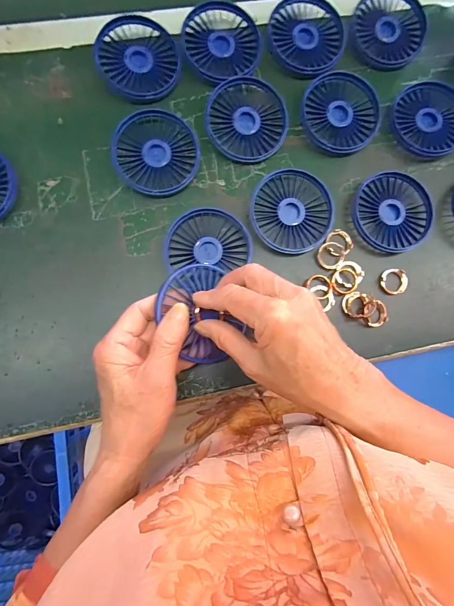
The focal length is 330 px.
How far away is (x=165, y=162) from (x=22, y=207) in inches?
5.98

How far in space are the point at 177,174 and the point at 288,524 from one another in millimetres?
322

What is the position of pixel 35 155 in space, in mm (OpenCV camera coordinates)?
(-199, -154, 346)

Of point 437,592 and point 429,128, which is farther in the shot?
point 429,128

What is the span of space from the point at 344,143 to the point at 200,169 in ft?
0.533

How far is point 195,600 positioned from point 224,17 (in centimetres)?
51.3

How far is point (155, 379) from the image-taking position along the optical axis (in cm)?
24.7

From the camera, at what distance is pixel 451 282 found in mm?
364

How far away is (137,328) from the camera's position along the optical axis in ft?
0.899

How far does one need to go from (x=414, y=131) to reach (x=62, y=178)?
0.393 metres

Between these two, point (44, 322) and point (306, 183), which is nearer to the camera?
point (44, 322)

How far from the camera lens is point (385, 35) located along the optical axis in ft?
1.254

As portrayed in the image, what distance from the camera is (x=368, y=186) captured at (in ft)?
1.184

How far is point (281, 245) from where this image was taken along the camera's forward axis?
0.346m

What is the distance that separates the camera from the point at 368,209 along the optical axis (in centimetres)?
35.9

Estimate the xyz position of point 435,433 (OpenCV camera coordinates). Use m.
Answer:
(0.154, 0.096, 0.241)

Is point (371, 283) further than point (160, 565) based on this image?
Yes

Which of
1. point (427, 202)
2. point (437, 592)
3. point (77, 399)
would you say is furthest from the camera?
point (427, 202)

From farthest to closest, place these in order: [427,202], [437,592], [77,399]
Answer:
1. [427,202]
2. [77,399]
3. [437,592]

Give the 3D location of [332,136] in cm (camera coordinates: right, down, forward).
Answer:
(11.6, -18.4, 36.5)

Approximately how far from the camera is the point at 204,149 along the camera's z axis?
0.363 m

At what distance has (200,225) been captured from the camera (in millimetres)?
353

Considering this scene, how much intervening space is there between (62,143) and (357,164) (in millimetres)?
323
